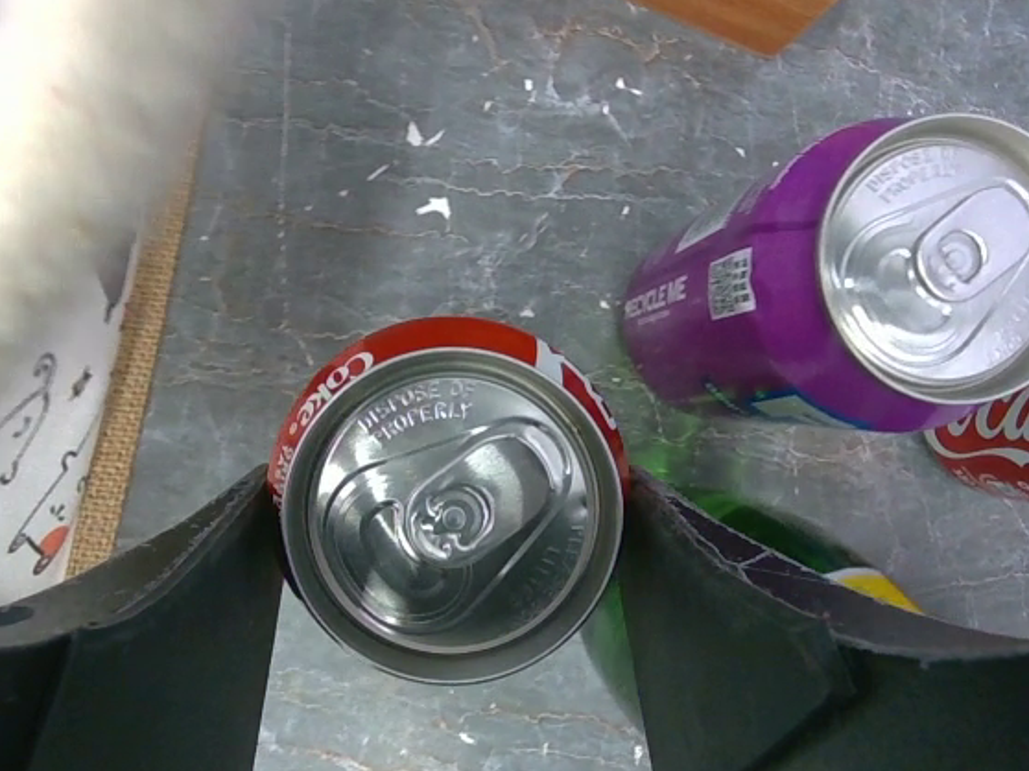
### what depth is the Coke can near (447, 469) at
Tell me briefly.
118mm from the camera.

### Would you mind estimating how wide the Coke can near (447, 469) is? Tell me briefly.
Best guess: 59mm.

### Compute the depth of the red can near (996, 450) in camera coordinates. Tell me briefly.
Depth: 213mm.

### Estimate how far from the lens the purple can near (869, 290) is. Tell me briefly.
Its depth is about 132mm.

